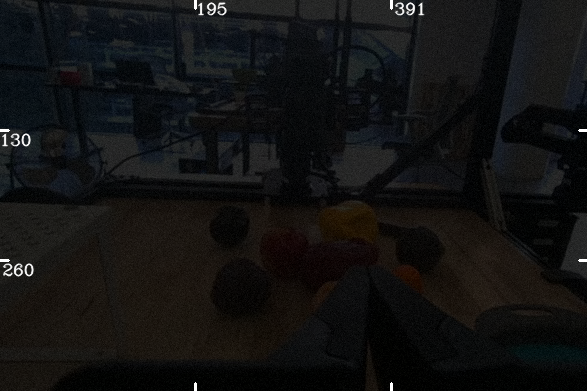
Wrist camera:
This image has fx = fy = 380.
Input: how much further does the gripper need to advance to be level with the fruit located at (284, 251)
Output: 323 millimeters
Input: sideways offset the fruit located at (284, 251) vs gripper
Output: Left 75 millimeters
